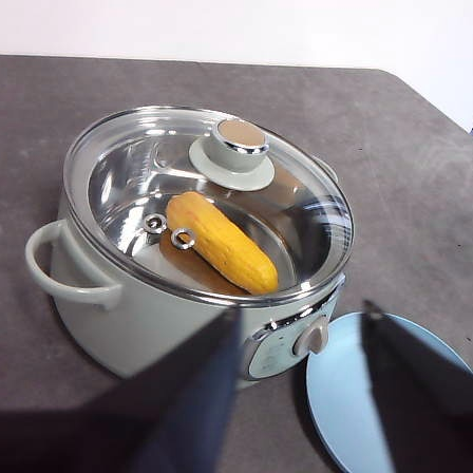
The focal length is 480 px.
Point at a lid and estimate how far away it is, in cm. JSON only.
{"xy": [140, 156], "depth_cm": 44.0}
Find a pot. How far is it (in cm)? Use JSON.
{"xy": [133, 292], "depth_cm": 31.7}
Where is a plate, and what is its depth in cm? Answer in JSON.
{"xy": [342, 407], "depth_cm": 43.9}
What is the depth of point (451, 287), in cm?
64.0
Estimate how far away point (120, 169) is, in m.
0.42
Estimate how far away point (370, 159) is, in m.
0.82
